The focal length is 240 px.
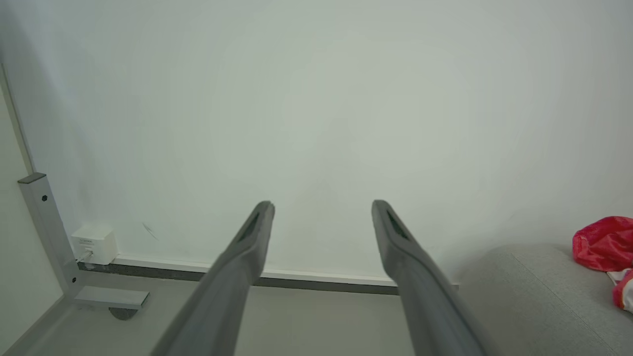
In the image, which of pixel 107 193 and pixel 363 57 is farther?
pixel 107 193

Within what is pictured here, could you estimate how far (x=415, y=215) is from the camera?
0.689 m

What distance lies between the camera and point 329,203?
2.162 ft

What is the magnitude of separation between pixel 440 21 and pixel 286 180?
48.9cm

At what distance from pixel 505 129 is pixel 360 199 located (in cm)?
40.1

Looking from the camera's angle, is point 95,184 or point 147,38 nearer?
point 147,38

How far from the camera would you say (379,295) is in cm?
80.7

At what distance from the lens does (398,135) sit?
1.932 ft

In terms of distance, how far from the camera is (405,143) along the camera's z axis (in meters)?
0.598

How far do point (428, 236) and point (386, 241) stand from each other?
0.721 m

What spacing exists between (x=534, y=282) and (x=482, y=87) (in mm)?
443

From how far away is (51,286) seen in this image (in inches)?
20.03

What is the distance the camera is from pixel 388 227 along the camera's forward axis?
0.287 ft

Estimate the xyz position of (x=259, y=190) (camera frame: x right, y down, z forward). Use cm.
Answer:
(-14.8, 0.7, 63.2)

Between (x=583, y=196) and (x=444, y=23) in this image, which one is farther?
(x=583, y=196)

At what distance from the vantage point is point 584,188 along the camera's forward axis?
26.59 inches

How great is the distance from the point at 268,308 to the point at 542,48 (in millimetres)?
956

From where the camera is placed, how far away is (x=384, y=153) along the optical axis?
606 millimetres

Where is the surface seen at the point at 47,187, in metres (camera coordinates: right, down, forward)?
(-0.550, -0.001, 0.465)

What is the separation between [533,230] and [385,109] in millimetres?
634

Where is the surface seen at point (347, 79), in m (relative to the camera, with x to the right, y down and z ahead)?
(0.068, -0.240, 0.531)
